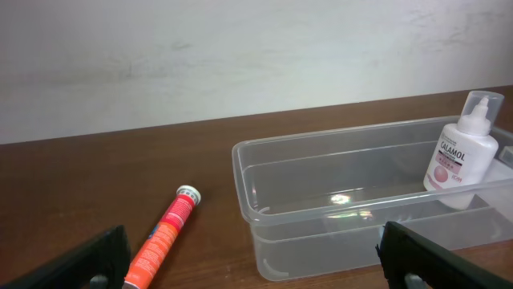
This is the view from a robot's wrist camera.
### Test item: indicate whether the orange tube located at (148, 259) is located left or right of the gripper.
Left.

### Test item: indicate whether the white bottle located at (466, 149) is located left or right of the gripper.
Right.

### Test item: indicate whether the container located at (329, 183) is located left or right of the gripper.
Right.

### What vertical offset, in the gripper frame, lies between the orange tube located at (148, 259) and the gripper's approach axis?
Down 14.9 centimetres.

### remaining gripper advance to the container located at (329, 183)?
23.1 centimetres.

### Report the distance the orange tube located at (148, 259) lies ahead of the fingertips along the gripper's heading.
11.5 centimetres.

